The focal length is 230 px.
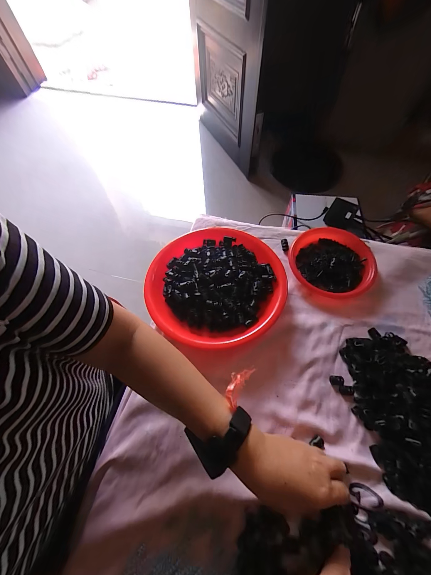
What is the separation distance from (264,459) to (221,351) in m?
0.151

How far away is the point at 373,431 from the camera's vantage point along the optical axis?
0.348 meters

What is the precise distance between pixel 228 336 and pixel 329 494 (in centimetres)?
22.4

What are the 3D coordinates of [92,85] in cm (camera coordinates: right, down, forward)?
(-108.8, -178.7, 206.0)

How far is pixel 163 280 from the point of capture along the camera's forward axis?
1.492 ft

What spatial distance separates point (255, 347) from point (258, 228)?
28.0cm

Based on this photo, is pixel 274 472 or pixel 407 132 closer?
pixel 274 472

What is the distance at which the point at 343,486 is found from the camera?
275 millimetres

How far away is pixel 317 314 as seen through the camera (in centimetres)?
43.4

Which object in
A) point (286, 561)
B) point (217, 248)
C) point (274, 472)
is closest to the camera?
point (274, 472)

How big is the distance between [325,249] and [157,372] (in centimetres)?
40.5

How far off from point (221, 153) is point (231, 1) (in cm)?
68.2

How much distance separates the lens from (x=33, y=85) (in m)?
1.602

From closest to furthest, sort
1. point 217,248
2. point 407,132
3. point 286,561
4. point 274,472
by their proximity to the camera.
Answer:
point 274,472
point 286,561
point 217,248
point 407,132

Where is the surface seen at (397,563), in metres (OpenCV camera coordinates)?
(0.217, 0.329, 0.278)

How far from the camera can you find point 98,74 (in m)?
2.005

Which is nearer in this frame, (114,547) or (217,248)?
(114,547)

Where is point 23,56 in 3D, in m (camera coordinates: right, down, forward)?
(-1.268, -1.522, 1.534)

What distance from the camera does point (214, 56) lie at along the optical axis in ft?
3.864

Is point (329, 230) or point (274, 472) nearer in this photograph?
point (274, 472)

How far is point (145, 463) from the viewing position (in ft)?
1.111

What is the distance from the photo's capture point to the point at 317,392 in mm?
375

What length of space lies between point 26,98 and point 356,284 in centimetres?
230.7
